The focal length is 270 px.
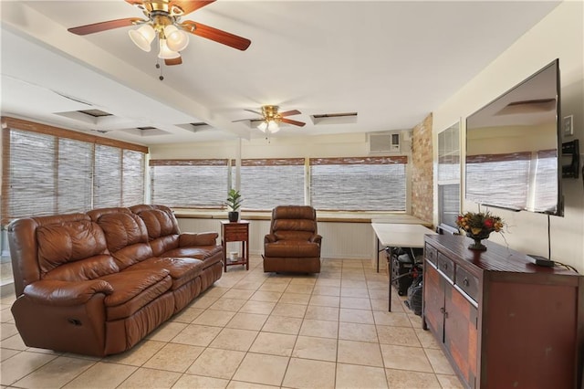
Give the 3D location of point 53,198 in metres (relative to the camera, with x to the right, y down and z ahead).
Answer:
(-3.84, 0.07, 4.40)

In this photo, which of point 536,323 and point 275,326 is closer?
point 536,323

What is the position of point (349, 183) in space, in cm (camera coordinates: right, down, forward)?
(114, -21, 548)

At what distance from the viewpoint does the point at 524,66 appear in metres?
2.02

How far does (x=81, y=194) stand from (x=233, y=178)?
2.74 meters

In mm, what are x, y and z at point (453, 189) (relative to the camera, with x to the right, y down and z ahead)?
(1892, -59, 3193)

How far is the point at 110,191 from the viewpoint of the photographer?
5.52 metres

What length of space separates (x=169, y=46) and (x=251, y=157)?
168 inches

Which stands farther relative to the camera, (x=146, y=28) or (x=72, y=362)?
(x=72, y=362)

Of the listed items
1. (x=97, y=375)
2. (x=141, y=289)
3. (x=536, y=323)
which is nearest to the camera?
(x=536, y=323)

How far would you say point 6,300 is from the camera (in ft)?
10.7

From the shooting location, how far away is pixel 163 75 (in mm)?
2770

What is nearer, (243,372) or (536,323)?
(536,323)

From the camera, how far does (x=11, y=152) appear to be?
3.88 meters

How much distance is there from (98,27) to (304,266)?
3515 mm

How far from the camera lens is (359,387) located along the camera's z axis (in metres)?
1.85

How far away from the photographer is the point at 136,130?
5477 mm

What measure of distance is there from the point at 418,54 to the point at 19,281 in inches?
148

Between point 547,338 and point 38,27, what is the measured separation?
11.7 ft

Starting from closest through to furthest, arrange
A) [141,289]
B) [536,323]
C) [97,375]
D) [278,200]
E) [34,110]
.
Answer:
[536,323] < [97,375] < [141,289] < [34,110] < [278,200]

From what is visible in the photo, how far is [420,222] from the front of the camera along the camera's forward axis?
427 centimetres

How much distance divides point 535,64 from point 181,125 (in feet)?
15.3

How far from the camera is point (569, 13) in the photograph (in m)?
1.61
